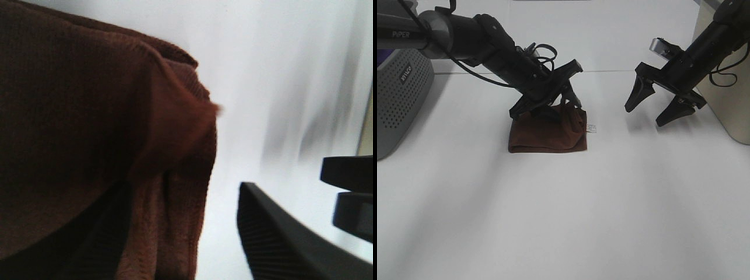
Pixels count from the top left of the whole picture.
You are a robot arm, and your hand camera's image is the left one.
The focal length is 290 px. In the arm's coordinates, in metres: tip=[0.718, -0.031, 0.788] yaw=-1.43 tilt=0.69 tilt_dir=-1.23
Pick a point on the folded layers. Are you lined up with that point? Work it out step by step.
Folded layers: at (88, 128)
Where the gripper would land if lowered vertically: (121, 164)
Gap right in the image ≈ -0.025 m
Gap up in the image ≈ 0.028 m
Image right, in the arm's axes = (cos(yaw), sin(yaw)) = (cos(-1.43), sin(-1.43)) = (0.140, -0.990)
Image up, in the arm's axes = (-sin(yaw), cos(yaw)) = (0.990, 0.140)
Move = gap right · image right + gap up · image up = -0.025 · (0.140, -0.990) + 0.028 · (0.990, 0.140) = (0.024, 0.029) m
Goal = tip + move = (0.718, -0.031) + (0.024, 0.029) = (0.742, -0.002) m
Length of the move = √(0.024² + 0.029²) = 0.038 m
Lined up (within 0.02 m)? 0.038 ≥ 0.02, so no
